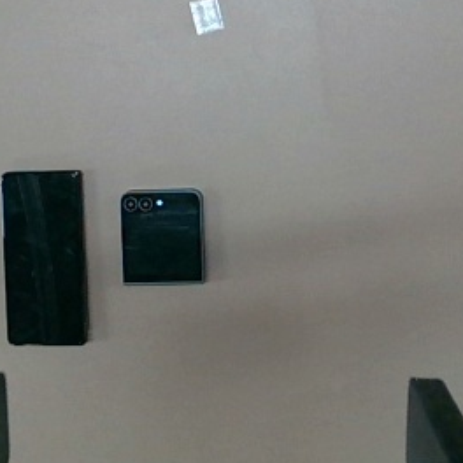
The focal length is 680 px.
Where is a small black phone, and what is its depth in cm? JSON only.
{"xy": [163, 220], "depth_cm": 60.3}
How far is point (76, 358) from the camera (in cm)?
61.8
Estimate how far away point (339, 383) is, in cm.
61.1
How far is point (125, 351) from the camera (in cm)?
61.6
